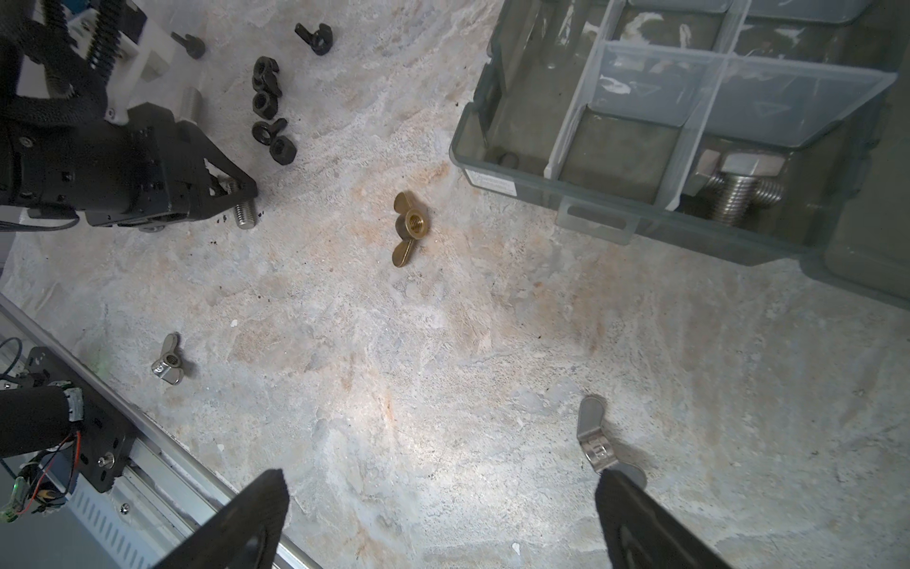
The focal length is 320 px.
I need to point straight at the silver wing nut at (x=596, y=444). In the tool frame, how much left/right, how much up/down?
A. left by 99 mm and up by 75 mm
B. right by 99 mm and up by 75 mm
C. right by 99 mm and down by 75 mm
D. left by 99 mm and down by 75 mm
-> C. right by 99 mm and down by 75 mm
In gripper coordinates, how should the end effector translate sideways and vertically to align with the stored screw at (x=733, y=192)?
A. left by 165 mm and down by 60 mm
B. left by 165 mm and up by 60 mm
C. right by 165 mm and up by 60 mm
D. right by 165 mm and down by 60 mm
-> C. right by 165 mm and up by 60 mm
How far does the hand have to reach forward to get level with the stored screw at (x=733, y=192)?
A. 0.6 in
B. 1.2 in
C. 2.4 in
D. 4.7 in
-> D. 4.7 in
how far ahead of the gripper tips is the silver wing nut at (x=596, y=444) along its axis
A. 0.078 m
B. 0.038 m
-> A. 0.078 m
